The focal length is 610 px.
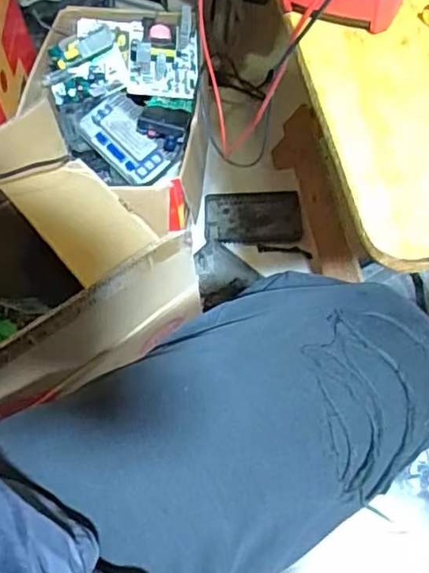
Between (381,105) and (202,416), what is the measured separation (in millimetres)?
230

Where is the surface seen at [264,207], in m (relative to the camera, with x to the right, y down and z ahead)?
(0.084, -0.134, 1.027)

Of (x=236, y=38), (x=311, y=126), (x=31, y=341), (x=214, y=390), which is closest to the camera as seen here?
(x=214, y=390)

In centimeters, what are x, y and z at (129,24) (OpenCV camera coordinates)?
(-13.7, -42.2, 95.6)

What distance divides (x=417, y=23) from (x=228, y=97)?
760 millimetres

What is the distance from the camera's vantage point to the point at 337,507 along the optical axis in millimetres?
382

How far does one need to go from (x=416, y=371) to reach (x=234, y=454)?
0.123m

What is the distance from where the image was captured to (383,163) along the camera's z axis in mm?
373

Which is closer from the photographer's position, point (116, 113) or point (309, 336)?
point (309, 336)

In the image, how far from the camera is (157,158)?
88.5cm

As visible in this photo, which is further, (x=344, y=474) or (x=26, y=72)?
(x=26, y=72)

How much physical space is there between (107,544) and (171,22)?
0.834 meters

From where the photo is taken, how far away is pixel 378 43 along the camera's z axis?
427 millimetres

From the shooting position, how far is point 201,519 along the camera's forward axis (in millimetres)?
353

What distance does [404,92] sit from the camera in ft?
1.313

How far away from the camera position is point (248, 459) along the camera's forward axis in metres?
0.357

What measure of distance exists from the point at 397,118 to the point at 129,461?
0.269 m

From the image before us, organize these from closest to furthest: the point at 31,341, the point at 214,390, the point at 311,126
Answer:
the point at 214,390 → the point at 31,341 → the point at 311,126

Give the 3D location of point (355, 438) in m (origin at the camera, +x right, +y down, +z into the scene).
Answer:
(0.083, 0.088, 0.367)

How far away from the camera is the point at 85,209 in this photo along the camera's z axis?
0.662 metres

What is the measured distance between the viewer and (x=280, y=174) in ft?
3.506

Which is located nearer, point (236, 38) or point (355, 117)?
point (355, 117)

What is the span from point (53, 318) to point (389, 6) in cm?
35.1
